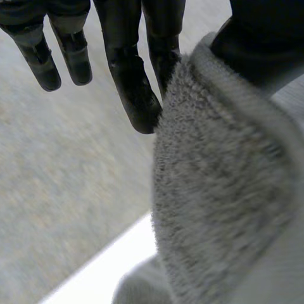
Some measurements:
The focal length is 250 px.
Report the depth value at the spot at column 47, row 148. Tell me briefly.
23.1 inches or so.
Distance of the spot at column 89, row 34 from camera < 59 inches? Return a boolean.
true
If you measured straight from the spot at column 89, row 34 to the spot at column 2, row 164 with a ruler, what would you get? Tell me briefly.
About 15.4 inches apart.
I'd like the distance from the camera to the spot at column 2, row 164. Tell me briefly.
Roughly 21.5 inches.
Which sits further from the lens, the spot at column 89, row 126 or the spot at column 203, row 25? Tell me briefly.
The spot at column 203, row 25 is the farther one.
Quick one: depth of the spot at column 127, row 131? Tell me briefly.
Roughly 26.5 inches from the viewpoint.
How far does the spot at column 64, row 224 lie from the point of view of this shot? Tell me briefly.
Approximately 23.1 inches.
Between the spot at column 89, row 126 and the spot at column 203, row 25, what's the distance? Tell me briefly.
20.1 inches or so.
